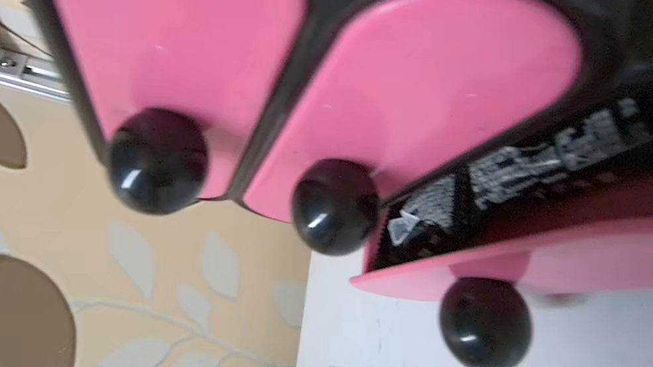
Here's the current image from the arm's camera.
(1) To pick up the round black knob at (158, 154), how wide is it across?
Solution: Roughly 0.027 m.
(2) depth from camera for the round black knob at (158, 154)
Solution: Roughly 0.122 m.
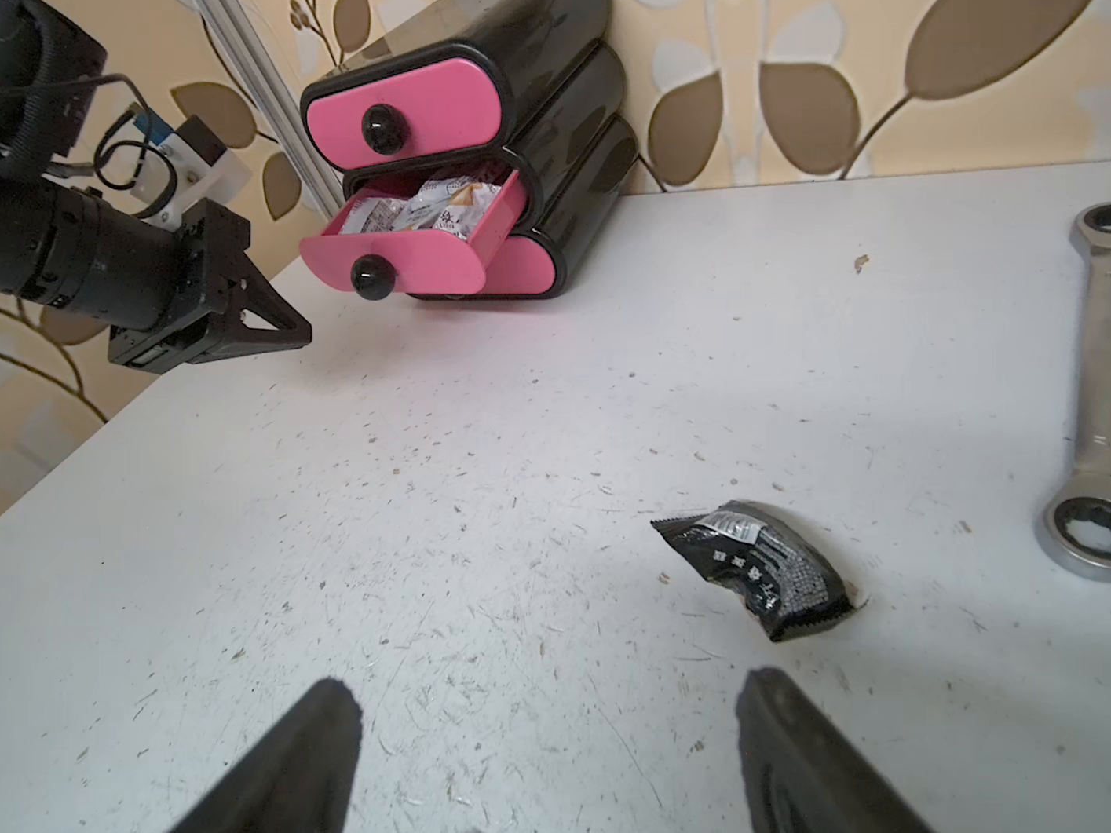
(3) To pick up the black cookie packet at (748, 553), how wide is it across?
Solution: Roughly 0.034 m.
(4) depth from camera for the black cookie packet at (748, 553)
Solution: Roughly 0.223 m.
